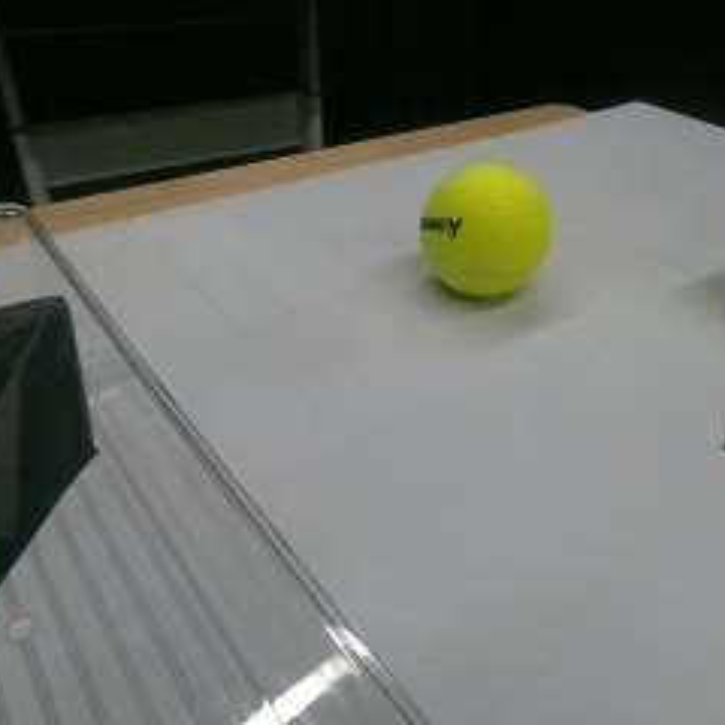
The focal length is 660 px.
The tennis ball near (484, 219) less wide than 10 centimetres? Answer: yes
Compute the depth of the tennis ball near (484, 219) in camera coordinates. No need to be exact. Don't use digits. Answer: thirty-one centimetres
